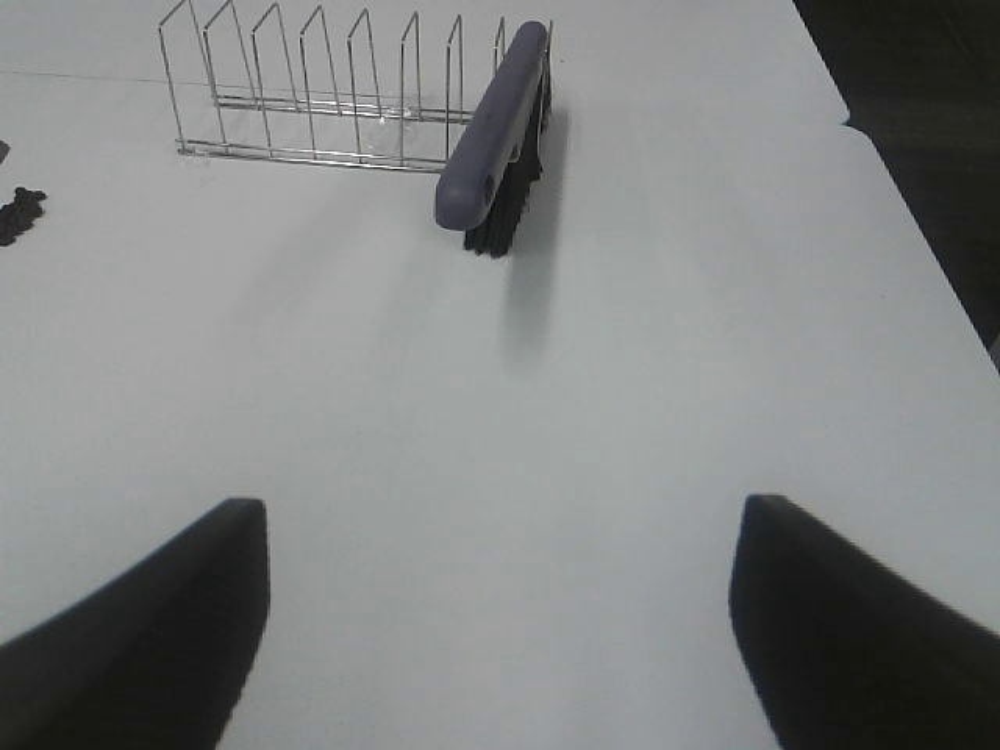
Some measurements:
(1) Can you tell me the distance from the gripper's fingers to the brush @ column 497, row 135? Round it. Don't use digits.
Solution: fourteen inches
